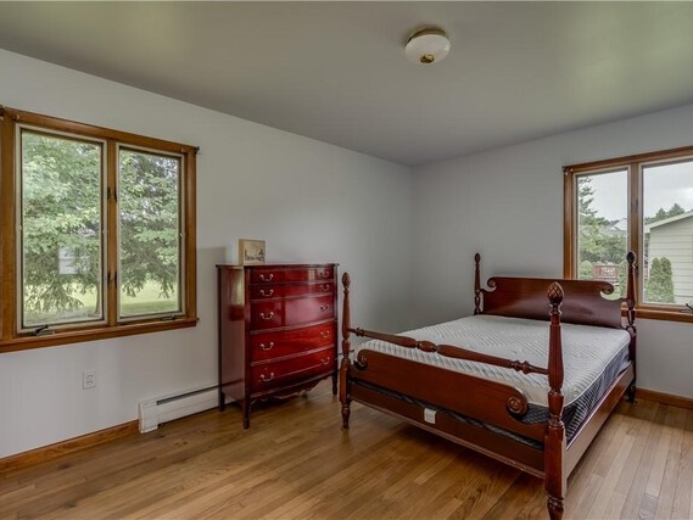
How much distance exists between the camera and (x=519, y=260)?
3.90 m

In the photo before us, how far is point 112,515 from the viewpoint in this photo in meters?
1.85

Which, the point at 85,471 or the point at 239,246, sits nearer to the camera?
the point at 85,471

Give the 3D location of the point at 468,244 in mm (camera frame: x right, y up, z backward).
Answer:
(1476, 191, -4344)

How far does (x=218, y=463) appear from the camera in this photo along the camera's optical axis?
229 cm

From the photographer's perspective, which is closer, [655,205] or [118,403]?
[118,403]

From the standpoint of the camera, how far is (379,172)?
4.56 meters

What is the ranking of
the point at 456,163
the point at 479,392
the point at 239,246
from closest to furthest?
1. the point at 479,392
2. the point at 239,246
3. the point at 456,163

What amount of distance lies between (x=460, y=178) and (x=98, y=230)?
371cm

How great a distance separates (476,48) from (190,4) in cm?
157

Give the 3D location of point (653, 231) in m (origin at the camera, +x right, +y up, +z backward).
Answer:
(2.72, 0.25, -3.13)

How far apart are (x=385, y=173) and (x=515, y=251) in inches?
72.2

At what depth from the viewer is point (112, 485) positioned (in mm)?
2096

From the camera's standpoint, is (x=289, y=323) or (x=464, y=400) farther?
(x=289, y=323)

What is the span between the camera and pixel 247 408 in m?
2.75

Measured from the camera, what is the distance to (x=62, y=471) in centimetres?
223

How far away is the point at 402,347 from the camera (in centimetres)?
246

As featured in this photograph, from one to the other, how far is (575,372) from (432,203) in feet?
10.1

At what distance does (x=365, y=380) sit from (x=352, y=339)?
1.63m

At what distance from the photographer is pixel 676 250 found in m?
3.01

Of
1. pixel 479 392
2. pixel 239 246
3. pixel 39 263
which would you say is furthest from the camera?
pixel 239 246

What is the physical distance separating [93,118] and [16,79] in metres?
0.40

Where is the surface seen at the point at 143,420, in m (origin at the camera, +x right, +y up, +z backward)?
(-1.47, -1.17, -2.69)
